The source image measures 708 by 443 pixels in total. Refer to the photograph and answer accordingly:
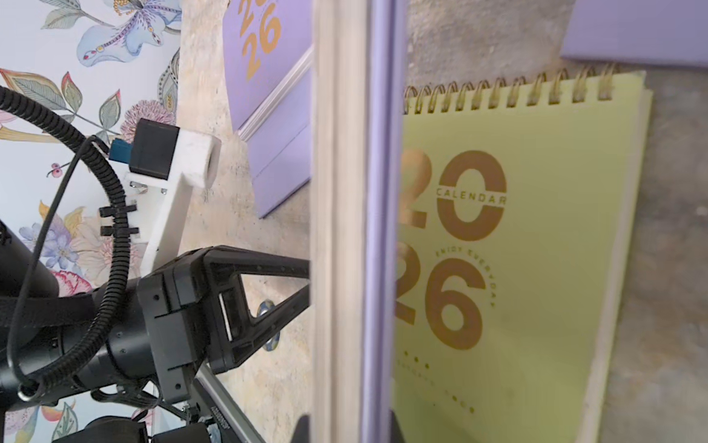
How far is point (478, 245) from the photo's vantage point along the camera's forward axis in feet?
0.577

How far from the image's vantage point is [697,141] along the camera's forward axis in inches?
5.22

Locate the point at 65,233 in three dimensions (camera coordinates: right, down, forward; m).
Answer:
(-0.438, 0.016, 0.591)

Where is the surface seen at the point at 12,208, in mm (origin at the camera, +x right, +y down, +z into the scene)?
(-485, -17, 548)

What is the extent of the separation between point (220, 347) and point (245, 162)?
20.9 centimetres

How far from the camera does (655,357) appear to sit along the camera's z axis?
0.141m

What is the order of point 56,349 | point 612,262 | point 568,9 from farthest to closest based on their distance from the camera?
1. point 56,349
2. point 568,9
3. point 612,262

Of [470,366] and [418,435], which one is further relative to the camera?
[418,435]

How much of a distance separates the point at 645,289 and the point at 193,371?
0.208 metres

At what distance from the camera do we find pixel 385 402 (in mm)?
63

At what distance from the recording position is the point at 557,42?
0.166 meters

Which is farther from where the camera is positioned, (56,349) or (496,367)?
(56,349)

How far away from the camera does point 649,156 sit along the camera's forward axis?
0.142 m

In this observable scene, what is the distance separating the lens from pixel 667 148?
13.8 centimetres

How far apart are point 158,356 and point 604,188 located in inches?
8.25

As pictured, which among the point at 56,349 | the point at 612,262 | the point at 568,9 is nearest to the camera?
the point at 612,262

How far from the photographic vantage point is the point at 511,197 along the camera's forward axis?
0.165 m

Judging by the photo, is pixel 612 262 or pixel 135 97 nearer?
pixel 612 262

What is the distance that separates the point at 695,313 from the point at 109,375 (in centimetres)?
26.1

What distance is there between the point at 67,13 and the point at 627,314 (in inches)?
28.20

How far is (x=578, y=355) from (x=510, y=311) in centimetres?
2.6

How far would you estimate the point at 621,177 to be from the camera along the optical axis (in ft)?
0.449

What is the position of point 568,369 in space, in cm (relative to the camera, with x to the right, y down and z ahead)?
(7.7, 4.9, 15.2)
